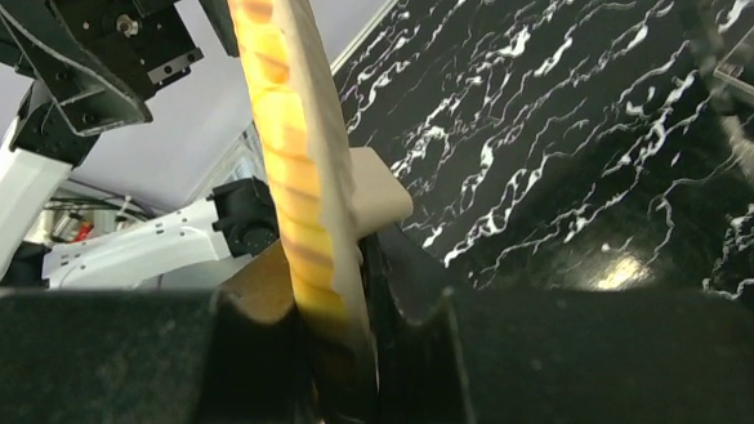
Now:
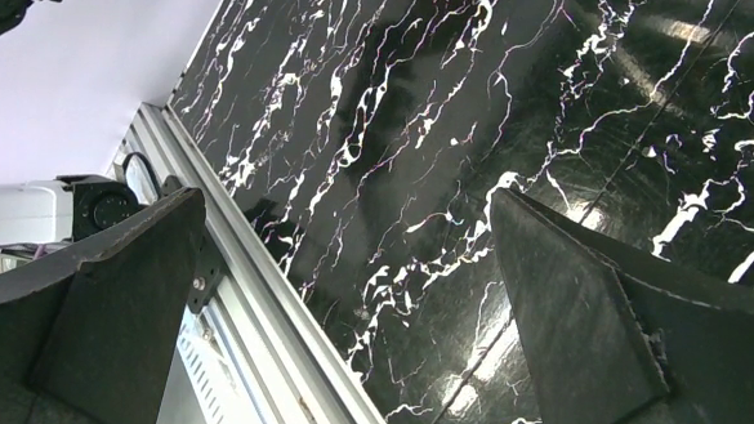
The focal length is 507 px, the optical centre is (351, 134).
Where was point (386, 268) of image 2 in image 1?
hidden
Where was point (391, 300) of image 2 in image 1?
hidden
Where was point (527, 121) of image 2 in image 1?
[686, 253]
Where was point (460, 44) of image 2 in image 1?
[626, 158]
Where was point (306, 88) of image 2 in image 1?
[454, 147]
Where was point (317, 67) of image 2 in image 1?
[469, 131]
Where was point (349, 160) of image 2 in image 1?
[493, 230]
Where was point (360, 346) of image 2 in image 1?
hidden
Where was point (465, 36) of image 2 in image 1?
[633, 153]
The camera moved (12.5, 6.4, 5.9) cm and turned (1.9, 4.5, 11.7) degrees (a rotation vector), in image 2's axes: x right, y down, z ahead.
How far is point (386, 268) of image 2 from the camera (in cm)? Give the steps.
Match in image 1: hidden, so can't triangulate
Estimated depth ≈ 40.3 cm
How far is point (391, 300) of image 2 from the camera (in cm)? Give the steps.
Match in image 1: hidden, so can't triangulate
Estimated depth ≈ 39.1 cm
